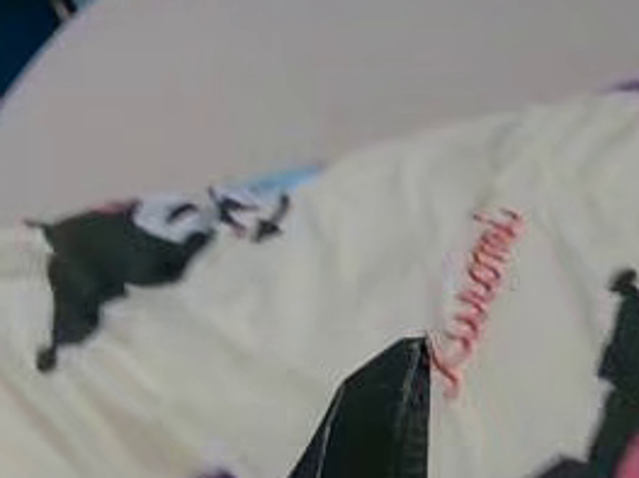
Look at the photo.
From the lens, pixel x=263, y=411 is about 60 centimeters away.
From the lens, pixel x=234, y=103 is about 97 centimeters away.
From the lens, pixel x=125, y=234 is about 73 centimeters away.
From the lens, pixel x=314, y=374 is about 61 centimeters away.
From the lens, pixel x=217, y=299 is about 68 centimeters away.
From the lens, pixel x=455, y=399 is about 57 centimeters away.
